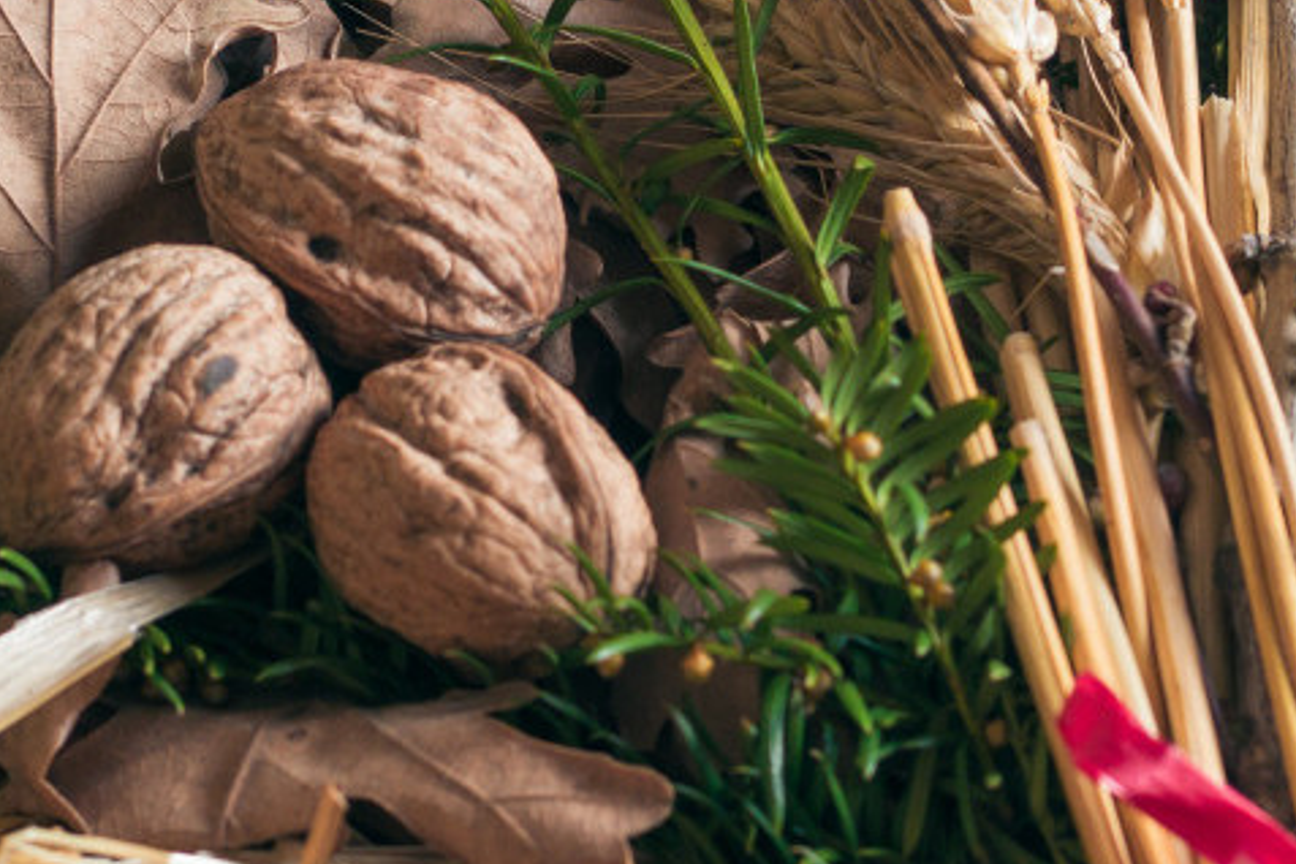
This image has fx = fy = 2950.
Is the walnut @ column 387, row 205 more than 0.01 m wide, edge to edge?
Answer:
yes
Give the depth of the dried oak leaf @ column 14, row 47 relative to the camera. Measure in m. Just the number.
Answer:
0.321
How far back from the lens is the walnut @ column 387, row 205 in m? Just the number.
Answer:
0.299
